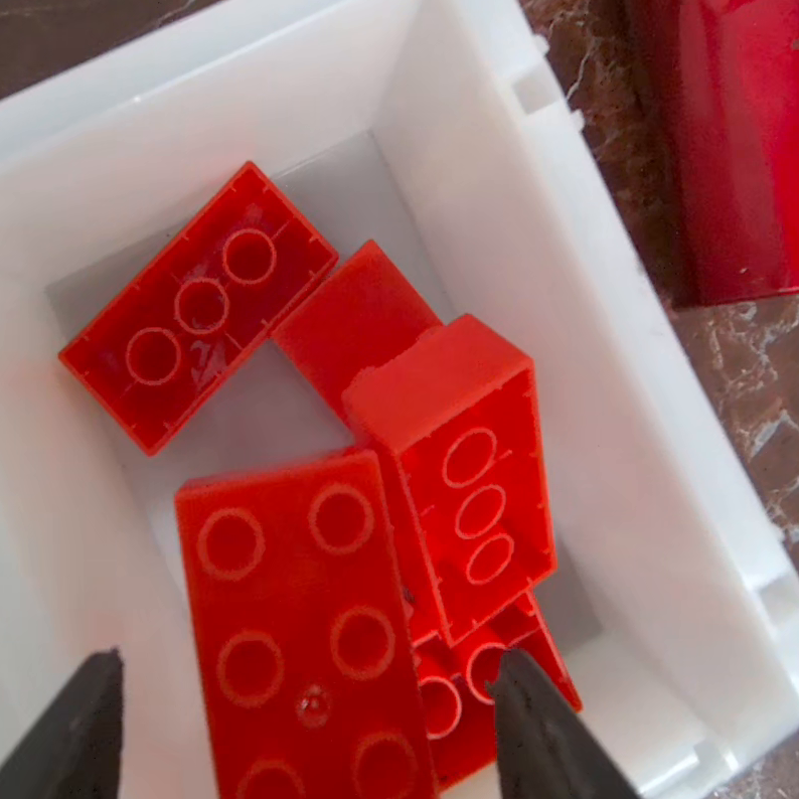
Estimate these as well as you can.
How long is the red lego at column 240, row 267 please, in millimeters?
64 mm.
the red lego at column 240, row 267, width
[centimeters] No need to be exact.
3 cm.
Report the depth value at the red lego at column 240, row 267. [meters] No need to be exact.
0.17 m.
